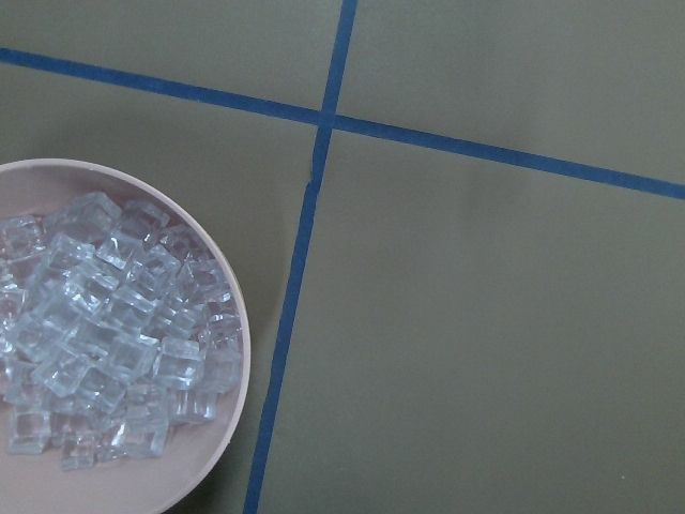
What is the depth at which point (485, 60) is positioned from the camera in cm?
34.5

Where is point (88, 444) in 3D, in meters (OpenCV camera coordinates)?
(-0.160, 0.119, 0.309)

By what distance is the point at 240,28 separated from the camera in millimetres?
341

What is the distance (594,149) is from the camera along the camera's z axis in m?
0.350

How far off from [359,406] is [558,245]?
0.603ft

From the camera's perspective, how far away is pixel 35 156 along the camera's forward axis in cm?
34.5

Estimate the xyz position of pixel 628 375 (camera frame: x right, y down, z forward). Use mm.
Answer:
(208, 88, 361)

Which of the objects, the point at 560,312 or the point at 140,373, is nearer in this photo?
the point at 140,373

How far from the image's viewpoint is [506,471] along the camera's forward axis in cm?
36.3

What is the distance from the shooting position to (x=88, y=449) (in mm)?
309

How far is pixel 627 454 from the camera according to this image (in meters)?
0.364

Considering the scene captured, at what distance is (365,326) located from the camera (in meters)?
0.355

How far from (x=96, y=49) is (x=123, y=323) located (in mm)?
193

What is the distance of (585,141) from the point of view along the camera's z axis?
35.0cm

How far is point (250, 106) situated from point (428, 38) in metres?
0.132

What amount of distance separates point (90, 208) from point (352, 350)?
0.195 metres

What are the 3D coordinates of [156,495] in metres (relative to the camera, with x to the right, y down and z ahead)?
(-0.107, 0.137, 0.282)

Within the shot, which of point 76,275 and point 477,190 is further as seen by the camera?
point 477,190

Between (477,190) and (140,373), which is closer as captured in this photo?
(140,373)

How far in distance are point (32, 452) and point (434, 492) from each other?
271 mm

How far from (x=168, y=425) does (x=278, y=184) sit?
173 mm
